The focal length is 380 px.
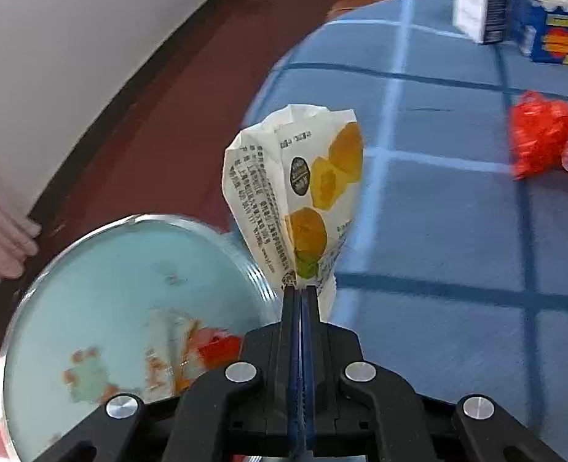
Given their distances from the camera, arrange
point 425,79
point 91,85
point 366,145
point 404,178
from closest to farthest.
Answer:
1. point 404,178
2. point 366,145
3. point 425,79
4. point 91,85

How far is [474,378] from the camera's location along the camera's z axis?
0.513 ft

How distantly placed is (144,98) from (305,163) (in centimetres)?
164.9

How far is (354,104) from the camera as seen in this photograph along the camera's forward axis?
29.0cm

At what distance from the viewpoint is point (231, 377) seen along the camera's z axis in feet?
0.251

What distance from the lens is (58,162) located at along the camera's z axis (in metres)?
1.160

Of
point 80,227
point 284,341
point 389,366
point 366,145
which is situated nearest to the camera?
point 284,341

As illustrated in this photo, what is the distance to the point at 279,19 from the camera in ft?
5.869

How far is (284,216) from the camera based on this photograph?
0.117 m

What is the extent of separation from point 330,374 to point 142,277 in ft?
0.855

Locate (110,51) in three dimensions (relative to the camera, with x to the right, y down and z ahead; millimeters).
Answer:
(-711, -710, 1300)

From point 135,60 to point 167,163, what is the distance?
2.002 feet

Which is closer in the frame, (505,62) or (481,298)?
(481,298)

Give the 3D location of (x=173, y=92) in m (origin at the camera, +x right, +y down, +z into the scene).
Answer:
(-0.485, -0.593, 1.522)

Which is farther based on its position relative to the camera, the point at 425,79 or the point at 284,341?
the point at 425,79

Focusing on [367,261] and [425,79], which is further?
[425,79]

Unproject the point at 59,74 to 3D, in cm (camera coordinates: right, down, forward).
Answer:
(-79.3, -53.1, 107.7)

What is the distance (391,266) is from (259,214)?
0.358 ft

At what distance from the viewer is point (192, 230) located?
0.818 ft

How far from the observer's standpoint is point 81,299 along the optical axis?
283 millimetres

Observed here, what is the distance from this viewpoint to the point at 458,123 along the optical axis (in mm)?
267

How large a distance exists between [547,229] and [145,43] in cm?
174.0

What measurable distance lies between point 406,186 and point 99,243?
8.97 inches
